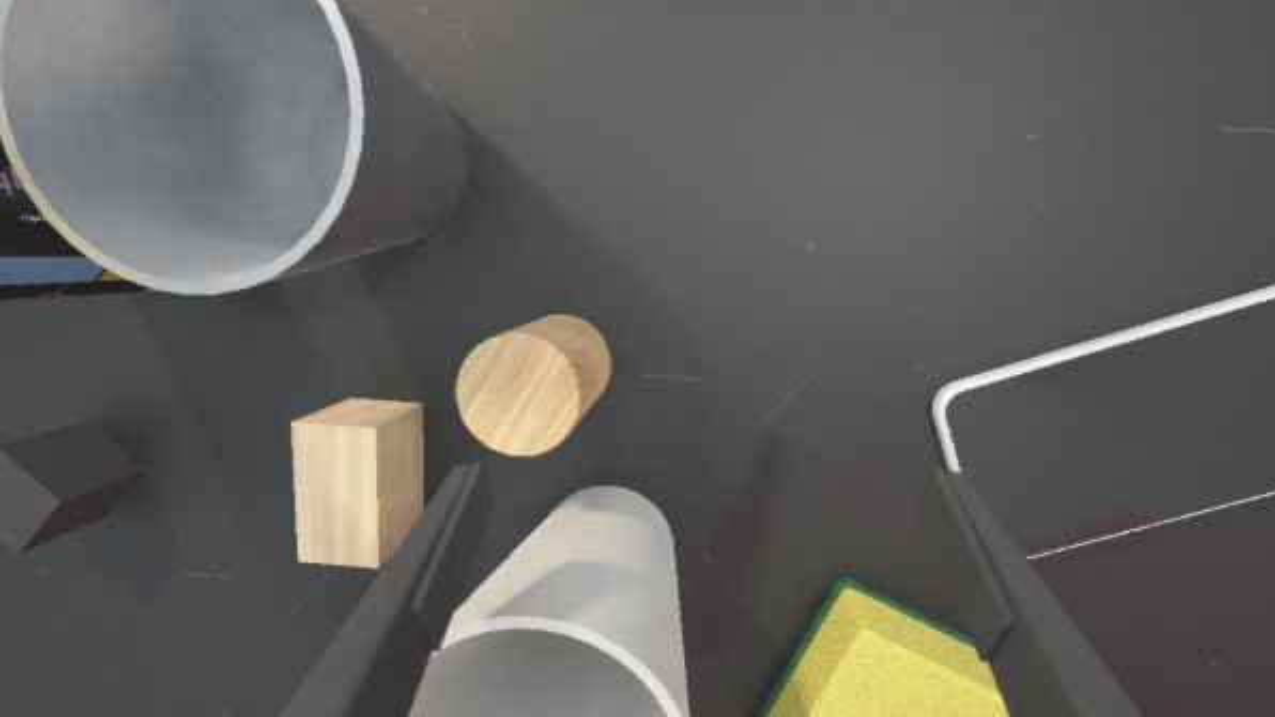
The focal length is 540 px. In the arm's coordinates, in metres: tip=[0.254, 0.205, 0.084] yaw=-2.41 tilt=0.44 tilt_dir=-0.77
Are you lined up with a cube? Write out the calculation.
Cube: at (60, 482)
Going straight down, the gripper lands at: (708, 392)
Error right in the image: about -0.243 m
Error up in the image: about -0.033 m
Image right, in the arm's axes = (cos(yaw), sin(yaw)) = (cos(-2.41), sin(-2.41)) = (-0.744, -0.668)
Image up, in the arm's axes = (-sin(yaw), cos(yaw)) = (0.668, -0.744)
Move = error right * image right + error up * image up = -0.243 * (-0.744, -0.668) + (-0.033) * (0.668, -0.744) = (0.159, 0.187) m
Target = tip + move = (0.254, 0.205) + (0.159, 0.187) = (0.413, 0.392) m
Distance to move = sqrt(0.159^2 + 0.187^2) = 0.245 m
Lined up (within 0.02 m)? 0.245 >= 0.02, so no
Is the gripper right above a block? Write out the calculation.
Block: at (358, 480)
Going straight down, the gripper lands at: (708, 392)
Error right in the image: about -0.123 m
Error up in the image: about -0.026 m
Image right, in the arm's axes = (cos(yaw), sin(yaw)) = (cos(-2.41), sin(-2.41)) = (-0.744, -0.668)
Image up, in the arm's axes = (-sin(yaw), cos(yaw)) = (0.668, -0.744)
Move = error right * image right + error up * image up = -0.123 * (-0.744, -0.668) + (-0.026) * (0.668, -0.744) = (0.074, 0.102) m
Target = tip + move = (0.254, 0.205) + (0.074, 0.102) = (0.328, 0.307) m
Distance to move = sqrt(0.074^2 + 0.102^2) = 0.126 m
Lined up (within 0.02 m)? 0.126 >= 0.02, so no
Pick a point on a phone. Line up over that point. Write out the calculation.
Phone: at (1169, 416)
Going straight down, the gripper lands at: (708, 392)
Error right in the image: about 0.168 m
Error up in the image: about -0.003 m
Image right, in the arm's axes = (cos(yaw), sin(yaw)) = (cos(-2.41), sin(-2.41)) = (-0.744, -0.668)
Image up, in the arm's axes = (-sin(yaw), cos(yaw)) = (0.668, -0.744)
Move = error right * image right + error up * image up = 0.168 * (-0.744, -0.668) + (-0.003) * (0.668, -0.744) = (-0.127, -0.110) m
Target = tip + move = (0.254, 0.205) + (-0.127, -0.110) = (0.127, 0.095) m
Distance to move = sqrt((-0.127)^2 + (-0.110)^2) = 0.168 m
Lined up already (within 0.02 m)? 0.168 >= 0.02, so no
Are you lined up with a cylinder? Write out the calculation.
Cylinder: at (533, 384)
Going straight down, the gripper lands at: (708, 392)
Error right in the image: about -0.052 m
Error up in the image: about 0.015 m
Image right, in the arm's axes = (cos(yaw), sin(yaw)) = (cos(-2.41), sin(-2.41)) = (-0.744, -0.668)
Image up, in the arm's axes = (-sin(yaw), cos(yaw)) = (0.668, -0.744)
Move = error right * image right + error up * image up = -0.052 * (-0.744, -0.668) + 0.015 * (0.668, -0.744) = (0.049, 0.024) m
Target = tip + move = (0.254, 0.205) + (0.049, 0.024) = (0.303, 0.229) m
Distance to move = sqrt(0.049^2 + 0.024^2) = 0.055 m
Lined up (within 0.02 m)? 0.055 >= 0.02, so no
